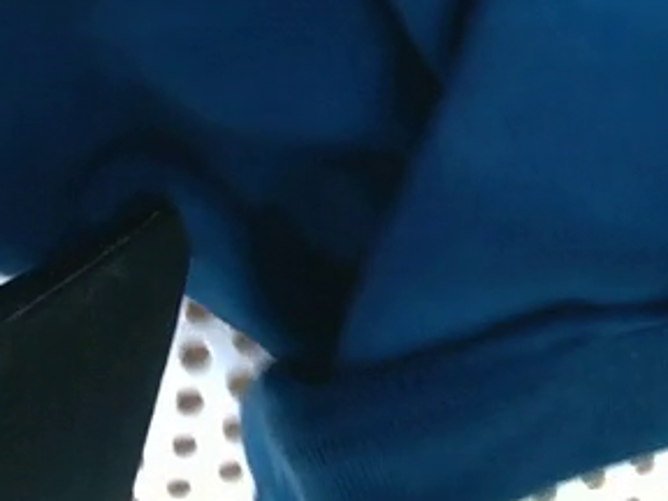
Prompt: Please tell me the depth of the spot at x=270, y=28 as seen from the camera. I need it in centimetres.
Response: 11

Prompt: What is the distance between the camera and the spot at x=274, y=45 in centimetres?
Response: 11

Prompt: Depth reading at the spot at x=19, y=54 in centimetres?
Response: 11

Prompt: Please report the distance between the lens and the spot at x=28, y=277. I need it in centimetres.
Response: 12

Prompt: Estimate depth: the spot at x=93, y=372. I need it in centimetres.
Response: 12

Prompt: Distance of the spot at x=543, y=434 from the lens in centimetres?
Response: 14

